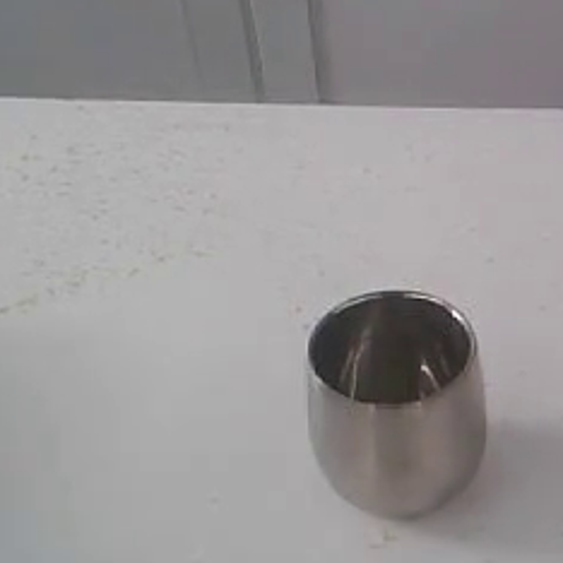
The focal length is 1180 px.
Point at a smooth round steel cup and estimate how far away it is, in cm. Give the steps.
Position in the image: (407, 458)
Edges: (396, 292), (396, 516)
Apparent size = 516 - 292 = 224 px
Physical size ~ 9.2 cm
Distance = focal length * physical size / apparent size = 1180 * 9.2 / 224 = 48.5 cm
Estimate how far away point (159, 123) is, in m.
0.722
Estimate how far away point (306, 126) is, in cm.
71.3
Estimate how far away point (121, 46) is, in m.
1.149
